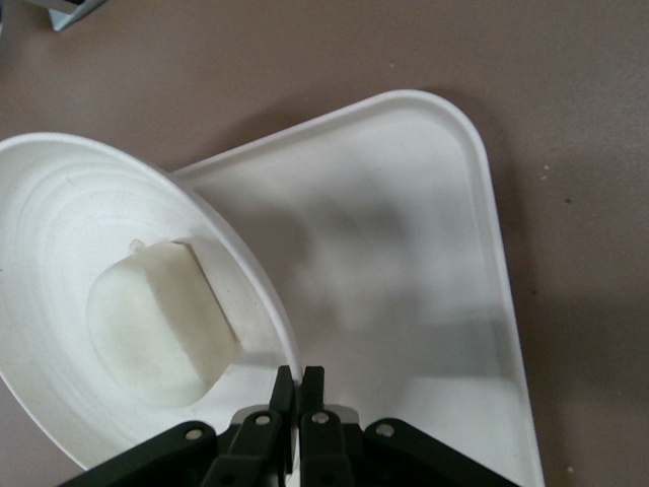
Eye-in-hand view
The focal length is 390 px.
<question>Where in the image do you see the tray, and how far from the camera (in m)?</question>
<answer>(406, 255), 0.173 metres</answer>
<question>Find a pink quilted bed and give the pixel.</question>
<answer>not found</answer>
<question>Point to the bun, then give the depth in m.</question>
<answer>(157, 320), 0.152 metres</answer>
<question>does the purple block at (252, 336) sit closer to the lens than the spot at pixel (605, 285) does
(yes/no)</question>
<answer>not in the image</answer>
